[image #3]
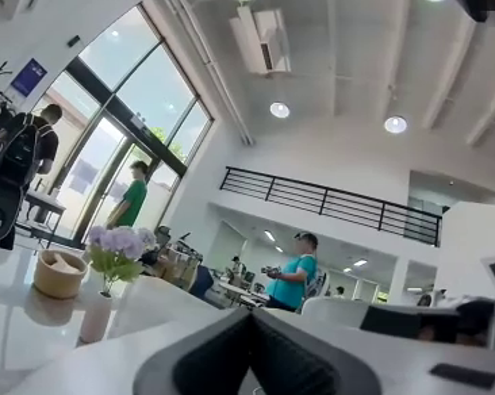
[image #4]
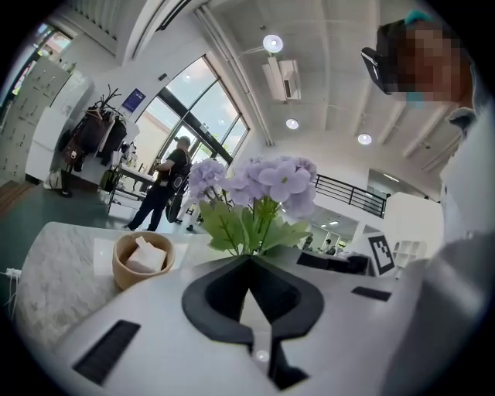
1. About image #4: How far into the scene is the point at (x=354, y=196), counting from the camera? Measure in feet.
roughly 13.2 feet
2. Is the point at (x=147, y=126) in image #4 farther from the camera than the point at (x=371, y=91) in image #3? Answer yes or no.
no
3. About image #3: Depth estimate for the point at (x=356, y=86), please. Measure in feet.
roughly 17.2 feet
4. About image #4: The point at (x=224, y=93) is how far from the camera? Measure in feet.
roughly 11.9 feet
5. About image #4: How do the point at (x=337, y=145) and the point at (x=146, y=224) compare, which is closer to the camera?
the point at (x=146, y=224)
